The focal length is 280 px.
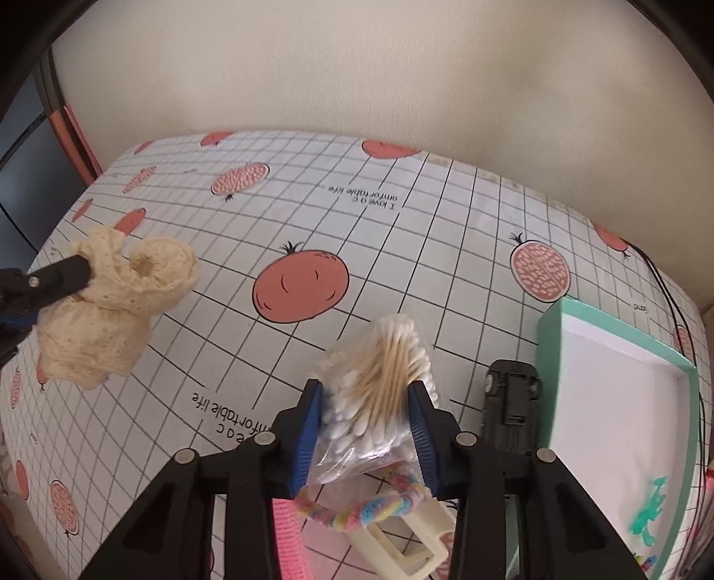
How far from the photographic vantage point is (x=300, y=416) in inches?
3.48

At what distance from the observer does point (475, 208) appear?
0.219 meters

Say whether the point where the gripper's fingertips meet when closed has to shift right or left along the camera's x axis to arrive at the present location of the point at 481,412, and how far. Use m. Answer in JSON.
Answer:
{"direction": "right", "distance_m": 0.071}

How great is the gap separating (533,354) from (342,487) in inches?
5.80

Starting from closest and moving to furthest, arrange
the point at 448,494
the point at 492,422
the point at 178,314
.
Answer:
the point at 448,494 → the point at 492,422 → the point at 178,314

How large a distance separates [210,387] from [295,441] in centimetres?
9.9

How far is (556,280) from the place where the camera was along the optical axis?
0.624 ft

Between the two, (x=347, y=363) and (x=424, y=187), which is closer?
(x=347, y=363)

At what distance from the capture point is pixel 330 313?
169 millimetres

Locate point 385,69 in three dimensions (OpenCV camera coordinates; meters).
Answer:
(0.031, -0.275, 0.233)

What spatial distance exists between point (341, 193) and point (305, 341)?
0.132 metres

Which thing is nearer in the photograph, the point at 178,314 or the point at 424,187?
the point at 178,314

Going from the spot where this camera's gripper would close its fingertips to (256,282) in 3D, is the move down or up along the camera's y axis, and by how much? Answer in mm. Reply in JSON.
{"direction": "up", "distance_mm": 51}

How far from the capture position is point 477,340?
16.4 centimetres

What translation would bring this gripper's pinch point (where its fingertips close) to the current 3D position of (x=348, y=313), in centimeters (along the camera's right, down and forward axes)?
(-0.8, -3.1, 4.0)

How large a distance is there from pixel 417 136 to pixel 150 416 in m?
0.379

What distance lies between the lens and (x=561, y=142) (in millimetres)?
210

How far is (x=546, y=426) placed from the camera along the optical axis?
11.3 cm

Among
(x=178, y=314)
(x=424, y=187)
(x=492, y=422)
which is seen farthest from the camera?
(x=424, y=187)

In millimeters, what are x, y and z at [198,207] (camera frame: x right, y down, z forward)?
(-161, -97, 229)

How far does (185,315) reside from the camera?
0.540 feet

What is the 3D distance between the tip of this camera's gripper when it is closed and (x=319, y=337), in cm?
4.4

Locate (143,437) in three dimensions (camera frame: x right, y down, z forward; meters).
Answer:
(-0.144, 0.090, 0.123)

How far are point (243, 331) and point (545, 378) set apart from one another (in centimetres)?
19.0

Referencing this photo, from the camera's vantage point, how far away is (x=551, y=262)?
7.86 inches
